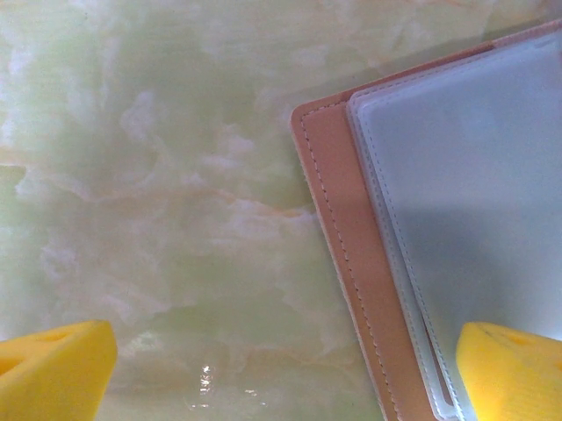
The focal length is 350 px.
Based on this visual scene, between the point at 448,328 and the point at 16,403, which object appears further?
the point at 448,328

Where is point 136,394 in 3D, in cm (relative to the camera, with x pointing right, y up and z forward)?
(-4.6, -5.8, 10.8)

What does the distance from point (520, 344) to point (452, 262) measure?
0.03 m

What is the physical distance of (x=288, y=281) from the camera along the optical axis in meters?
0.10

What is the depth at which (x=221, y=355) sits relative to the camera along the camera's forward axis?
106 millimetres

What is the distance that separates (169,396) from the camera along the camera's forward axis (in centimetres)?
10.7

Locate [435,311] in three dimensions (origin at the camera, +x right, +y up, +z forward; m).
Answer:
(0.044, -0.029, 0.097)

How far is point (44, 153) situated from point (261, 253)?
7.6 centimetres

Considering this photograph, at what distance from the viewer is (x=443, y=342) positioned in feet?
0.32

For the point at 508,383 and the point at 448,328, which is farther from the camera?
the point at 448,328

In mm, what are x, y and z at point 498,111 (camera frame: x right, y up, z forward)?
(57, 26, 90)

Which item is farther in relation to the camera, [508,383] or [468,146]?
[468,146]

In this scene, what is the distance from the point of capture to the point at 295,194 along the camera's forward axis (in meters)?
0.10

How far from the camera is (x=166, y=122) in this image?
10.7cm

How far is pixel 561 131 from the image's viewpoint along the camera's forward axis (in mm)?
91

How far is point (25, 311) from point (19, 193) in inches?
1.51

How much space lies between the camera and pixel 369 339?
0.337 ft

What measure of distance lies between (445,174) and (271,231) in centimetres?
5.2

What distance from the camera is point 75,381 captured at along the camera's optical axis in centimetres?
7.7

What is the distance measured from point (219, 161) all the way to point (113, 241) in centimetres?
4.2

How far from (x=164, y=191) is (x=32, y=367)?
2.22 inches
